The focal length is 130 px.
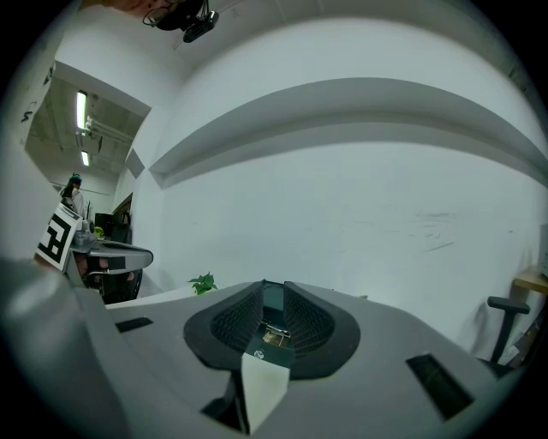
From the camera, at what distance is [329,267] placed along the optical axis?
1.236 feet

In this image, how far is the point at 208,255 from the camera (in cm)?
59.3

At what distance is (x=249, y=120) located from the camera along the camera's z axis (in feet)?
1.58

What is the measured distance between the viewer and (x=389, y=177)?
0.33 meters

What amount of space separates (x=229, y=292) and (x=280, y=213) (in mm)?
390

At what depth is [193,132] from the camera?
52.3cm

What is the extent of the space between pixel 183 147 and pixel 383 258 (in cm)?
107.9

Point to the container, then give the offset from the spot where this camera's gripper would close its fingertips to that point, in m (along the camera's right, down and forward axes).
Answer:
[272, 300], offset (0.007, 0.176, 0.217)

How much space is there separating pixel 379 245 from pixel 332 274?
173 millimetres

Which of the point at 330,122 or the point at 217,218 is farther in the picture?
the point at 217,218

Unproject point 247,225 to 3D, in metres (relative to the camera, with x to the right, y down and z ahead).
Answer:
(-0.100, 0.031, 0.512)

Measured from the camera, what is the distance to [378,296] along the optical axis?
302mm

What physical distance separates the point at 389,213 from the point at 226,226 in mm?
620

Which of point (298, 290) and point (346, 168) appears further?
point (346, 168)

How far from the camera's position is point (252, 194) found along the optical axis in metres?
0.52

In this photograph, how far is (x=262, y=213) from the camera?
0.49 meters

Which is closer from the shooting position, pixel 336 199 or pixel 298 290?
pixel 298 290

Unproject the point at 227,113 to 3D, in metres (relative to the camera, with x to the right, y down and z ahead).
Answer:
(-0.189, -0.438, 0.435)
